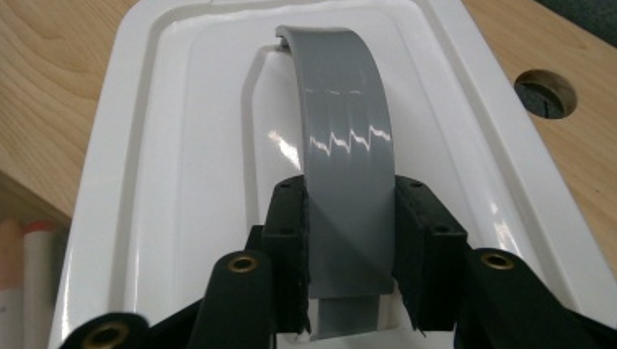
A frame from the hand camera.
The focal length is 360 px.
<question>What distance is pixel (585, 155) from the camera at? Roughly is fine.</question>
<answer>26 cm</answer>
<question>From the camera, how far is pixel (74, 41)? Roughly is fine.</question>
<answer>32 cm</answer>
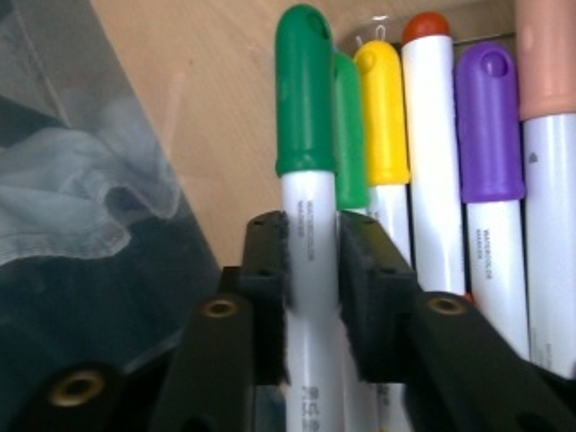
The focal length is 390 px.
<question>What distance is pixel (504, 294) from the camera at? Roughly is fine.</question>
<answer>12 cm</answer>
<question>From the camera, how far is pixel (470, 180)? Roughly is fine.</question>
<answer>12 cm</answer>
